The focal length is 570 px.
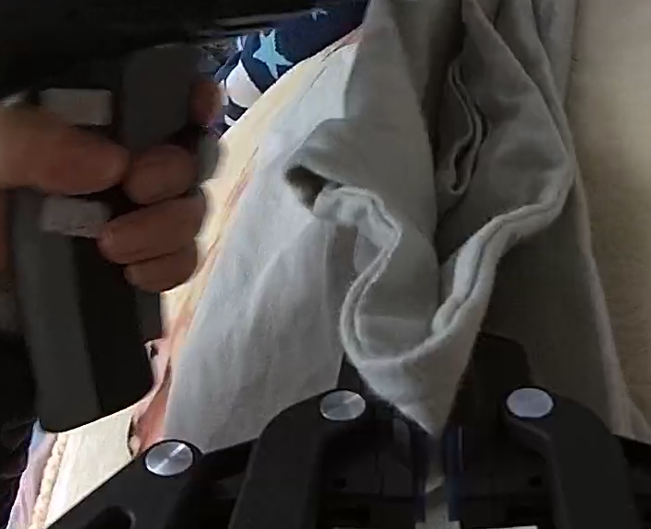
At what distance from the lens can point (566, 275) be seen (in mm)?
117

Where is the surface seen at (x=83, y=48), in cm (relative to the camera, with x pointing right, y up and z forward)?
(-6.3, 5.0, 12.7)

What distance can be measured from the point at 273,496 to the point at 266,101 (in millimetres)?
492

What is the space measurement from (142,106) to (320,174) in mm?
58

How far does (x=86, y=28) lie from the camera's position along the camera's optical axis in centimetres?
12.2

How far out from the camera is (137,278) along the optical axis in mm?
165

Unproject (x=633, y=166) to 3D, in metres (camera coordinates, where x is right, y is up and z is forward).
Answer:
(0.081, 0.024, 0.132)

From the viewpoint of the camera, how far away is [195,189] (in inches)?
6.71

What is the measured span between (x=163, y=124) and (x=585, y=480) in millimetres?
141

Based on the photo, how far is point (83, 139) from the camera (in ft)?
0.470

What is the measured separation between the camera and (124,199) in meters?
0.160

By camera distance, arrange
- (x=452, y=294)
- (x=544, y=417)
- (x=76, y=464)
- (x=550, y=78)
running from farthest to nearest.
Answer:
1. (x=76, y=464)
2. (x=550, y=78)
3. (x=452, y=294)
4. (x=544, y=417)

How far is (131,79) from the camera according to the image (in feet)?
0.488

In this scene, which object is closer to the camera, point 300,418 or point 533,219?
point 300,418

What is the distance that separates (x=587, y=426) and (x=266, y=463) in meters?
0.045

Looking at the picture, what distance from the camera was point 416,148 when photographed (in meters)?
0.142

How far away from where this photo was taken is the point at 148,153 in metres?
0.157

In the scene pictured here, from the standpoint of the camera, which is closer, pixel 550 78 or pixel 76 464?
pixel 550 78

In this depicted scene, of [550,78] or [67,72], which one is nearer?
[67,72]

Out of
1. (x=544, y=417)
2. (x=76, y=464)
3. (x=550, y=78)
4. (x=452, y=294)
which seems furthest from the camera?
(x=76, y=464)

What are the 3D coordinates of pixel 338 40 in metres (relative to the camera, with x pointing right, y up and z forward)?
(0.008, 0.193, 0.466)

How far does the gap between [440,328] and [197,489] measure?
0.053 metres

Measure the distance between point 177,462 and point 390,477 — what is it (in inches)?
1.18
